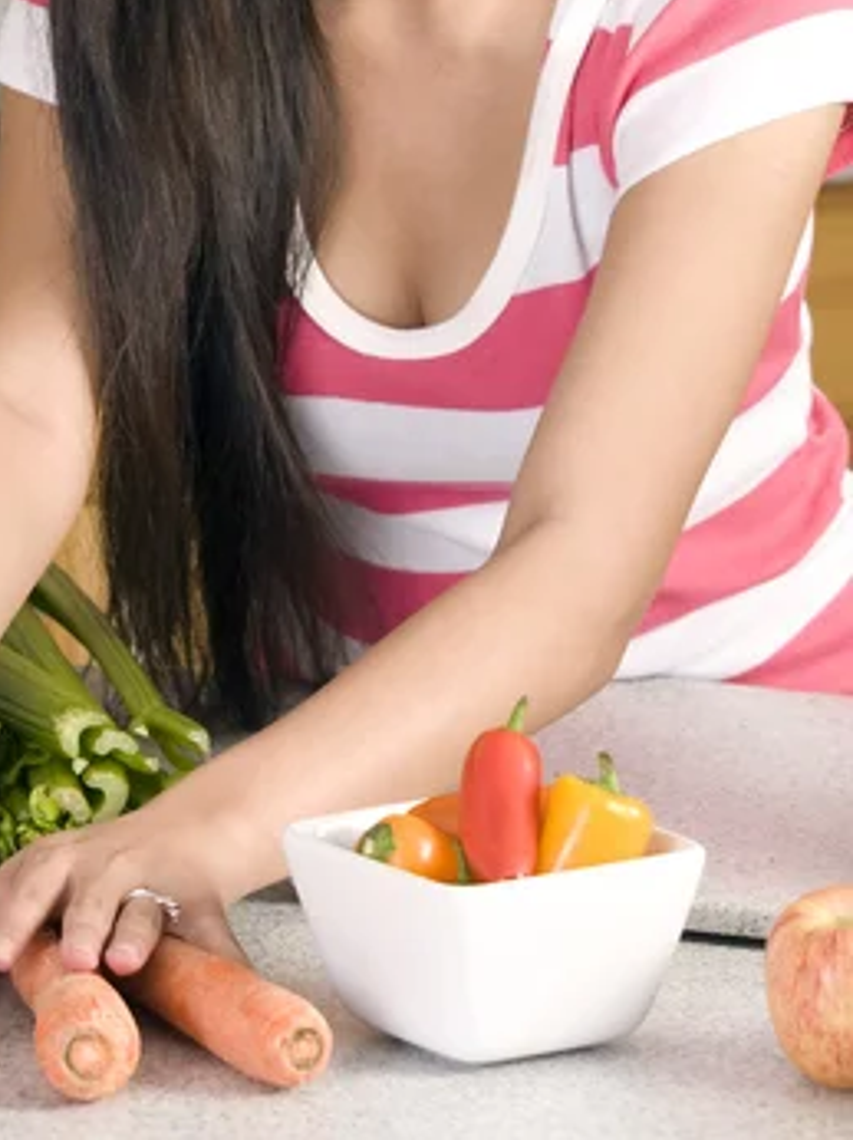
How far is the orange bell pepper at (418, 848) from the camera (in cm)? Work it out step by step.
Edges: (358, 838), (467, 876)
True size ≈ 4.0 cm
Size in the image = √((467 − 358)² + (876 − 838)²) = 115 px
Focal length ≈ 4970 px
Distance from the camera = focal length × true size / size in the image = 4970 × 4.0 / 115 = 172.9 cm
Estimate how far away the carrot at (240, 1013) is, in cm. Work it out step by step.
Edges: (150, 956), (323, 1072)
True size ≈ 7.2 cm
Size in the image = √((323 − 150)² + (1072 − 956)²) = 208 px
Distance from the camera = focal length × true size / size in the image = 4970 × 7.2 / 208 = 172.0 cm
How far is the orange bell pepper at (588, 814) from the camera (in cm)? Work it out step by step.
Edges: (600, 755), (600, 867)
True size ≈ 3.9 cm
Size in the image = 867 − 755 = 112 px
Distance from the camera = focal length × true size / size in the image = 4970 × 3.9 / 112 = 173.1 cm
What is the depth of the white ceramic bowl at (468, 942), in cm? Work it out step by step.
Edges: (285, 850), (701, 880)
True size ≈ 14.4 cm
Size in the image = √((701 − 285)² + (880 − 850)²) = 417 px
Distance from the camera = focal length × true size / size in the image = 4970 × 14.4 / 417 = 171.6 cm
